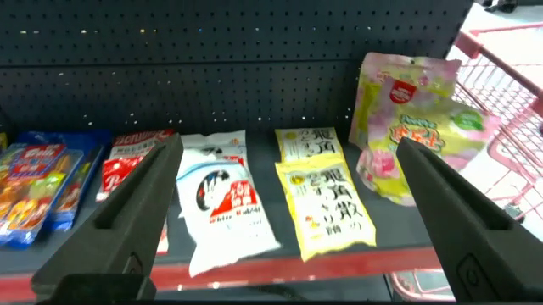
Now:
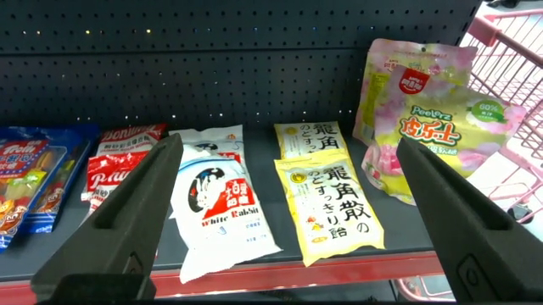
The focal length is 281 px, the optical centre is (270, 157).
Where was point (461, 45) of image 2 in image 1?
[448, 57]
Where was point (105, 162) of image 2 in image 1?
[118, 164]
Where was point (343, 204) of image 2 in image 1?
[338, 204]
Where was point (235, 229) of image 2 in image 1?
[239, 226]
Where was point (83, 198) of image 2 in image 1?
[99, 198]
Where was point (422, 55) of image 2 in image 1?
[411, 67]
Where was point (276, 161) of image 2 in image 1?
[276, 164]
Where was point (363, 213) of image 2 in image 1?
[356, 213]
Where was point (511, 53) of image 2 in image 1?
[493, 64]
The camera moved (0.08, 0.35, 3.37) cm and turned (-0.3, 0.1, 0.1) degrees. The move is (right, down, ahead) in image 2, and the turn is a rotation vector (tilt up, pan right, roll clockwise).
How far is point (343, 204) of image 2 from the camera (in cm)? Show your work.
Same point in image 1: (338, 204)
Lens distortion: small
With the camera's turn undone = (338, 204) rotated by (0.3, -0.1, -0.1) degrees = (338, 202)
Disparity in x = 338 - 343 = -5 px, too small to triangulate
Depth by eye ≈ 37.6 cm
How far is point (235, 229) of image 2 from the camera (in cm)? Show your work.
Same point in image 1: (239, 226)
Lens distortion: small
With the camera's turn undone = (239, 226) rotated by (0.3, -0.1, -0.1) degrees = (239, 225)
Disparity in x = 239 - 235 = 4 px, too small to triangulate
Depth by eye ≈ 33.1 cm
